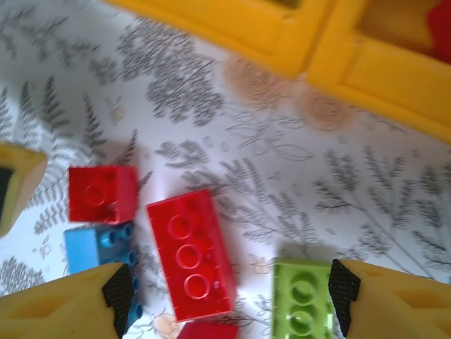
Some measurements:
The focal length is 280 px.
(1) From the camera's view, would pushing the long red brick near [189, 255] on its right side make it slide toward the green brick near [304, 304]?
(A) yes
(B) no
Solution: (B)
(2) Moving sideways, through which edge could the green brick near [304, 304] leave the frame after the shorter trip: right or left?
(A) left
(B) right
Solution: (B)
